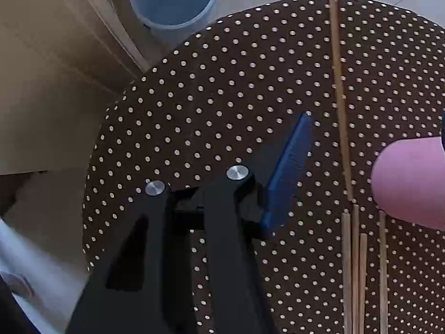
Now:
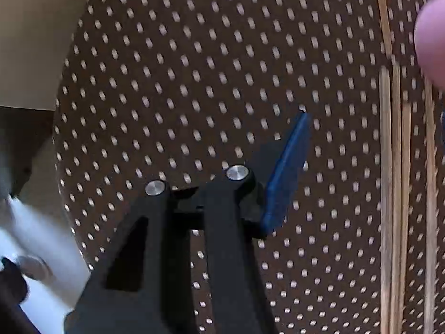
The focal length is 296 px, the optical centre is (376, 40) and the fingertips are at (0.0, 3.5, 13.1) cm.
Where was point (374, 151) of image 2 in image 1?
[338, 265]
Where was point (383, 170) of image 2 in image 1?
[344, 278]
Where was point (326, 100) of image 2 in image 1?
[299, 215]
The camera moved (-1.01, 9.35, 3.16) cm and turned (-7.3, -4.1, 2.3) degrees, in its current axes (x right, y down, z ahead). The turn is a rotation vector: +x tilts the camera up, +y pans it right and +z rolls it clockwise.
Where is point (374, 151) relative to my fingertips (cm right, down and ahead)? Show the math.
Match in image 1: (338, 265)
Lens distortion: too large to triangulate
Depth by eye ≈ 19.4 cm
Right of the camera ≈ -0.1 cm
Down from the camera ≈ 7.7 cm
Offset = (right, down, depth) - fingertips = (-0.1, 7.7, 19.4) - (0.0, 3.5, 13.1) = (-0.1, 4.2, 6.3) cm
Between the fingers? no
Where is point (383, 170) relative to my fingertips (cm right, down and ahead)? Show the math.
Match in image 1: (344, 278)
Lens distortion: too large to triangulate
Depth by eye ≈ 19.3 cm
Right of the camera ≈ 0.5 cm
Down from the camera ≈ 9.1 cm
Offset = (right, down, depth) - fingertips = (0.5, 9.1, 19.3) - (0.0, 3.5, 13.1) = (0.5, 5.6, 6.2) cm
Between the fingers? no
